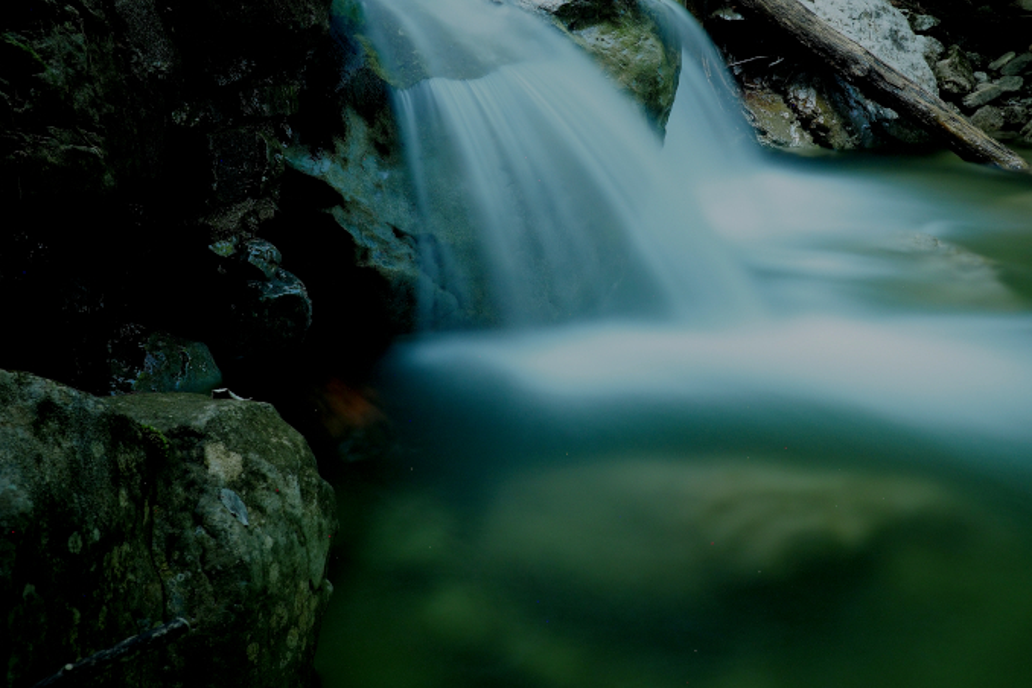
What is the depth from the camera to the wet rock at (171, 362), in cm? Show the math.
Opposite edges: (135, 378), (222, 378)
True span across the view: about 31.3 cm
Span in pixels = 222 - 135 = 87 px
Focal length: about 750 px
Depth = focal length * true span / span in pixels = 750 * 31.3 / 87 = 269.8 cm
